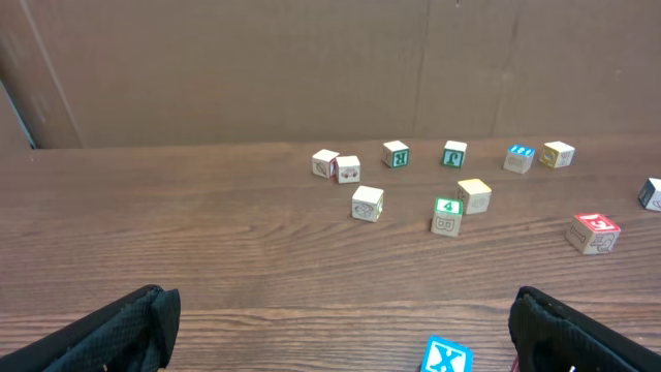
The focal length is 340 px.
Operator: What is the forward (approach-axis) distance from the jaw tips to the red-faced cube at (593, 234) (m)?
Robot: 0.208 m
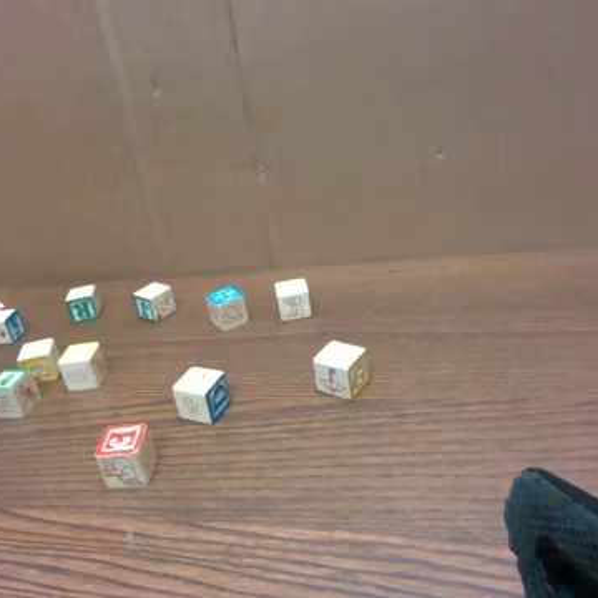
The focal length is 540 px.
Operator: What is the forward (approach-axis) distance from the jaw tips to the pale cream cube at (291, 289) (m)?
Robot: 0.403 m
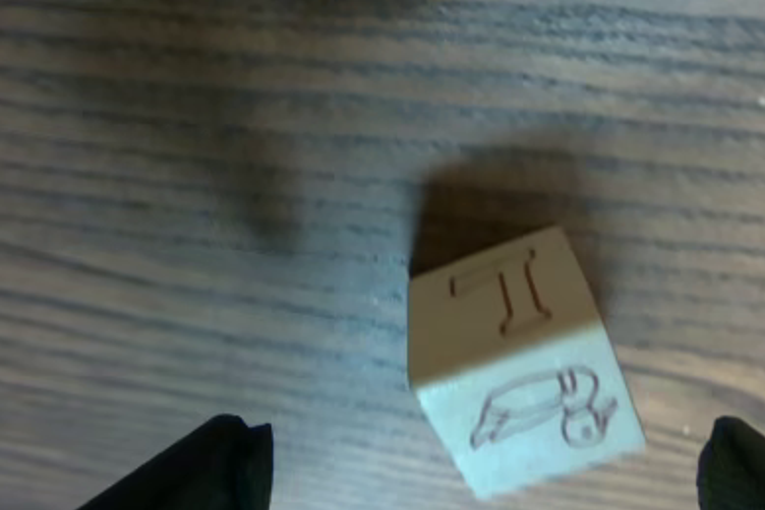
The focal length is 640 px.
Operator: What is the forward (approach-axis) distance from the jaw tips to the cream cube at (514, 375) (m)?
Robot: 0.007 m
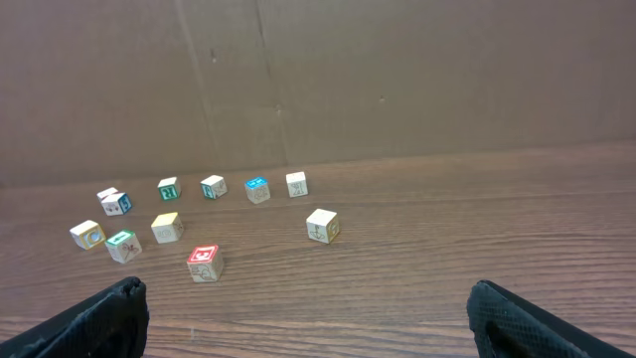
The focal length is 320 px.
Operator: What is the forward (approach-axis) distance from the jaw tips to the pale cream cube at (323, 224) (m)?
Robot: 0.266 m
